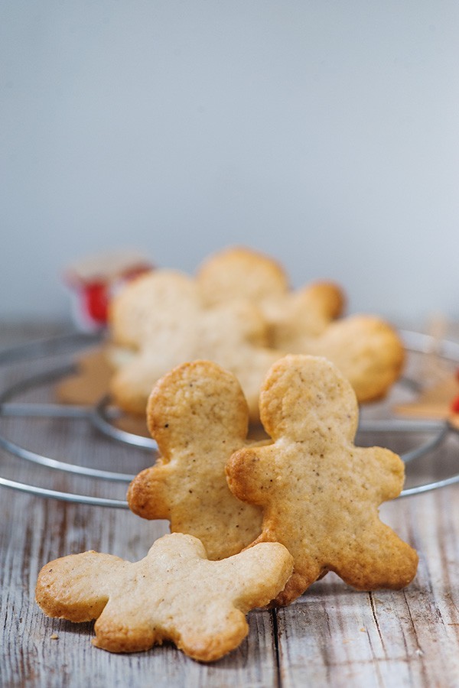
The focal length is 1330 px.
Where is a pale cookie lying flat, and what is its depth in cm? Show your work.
Pixel: (164, 595)
Opposite edges: (36, 598), (281, 589)
Size in the image = √((281 − 36)² + (598 − 589)²) = 245 px
Physical size ≈ 6.8 cm
Depth = focal length × physical size ÷ size in the image = 1330 × 6.8 ÷ 245 = 36.9 cm
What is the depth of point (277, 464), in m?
0.385
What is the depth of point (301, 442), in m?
0.390
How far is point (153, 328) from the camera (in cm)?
52.2
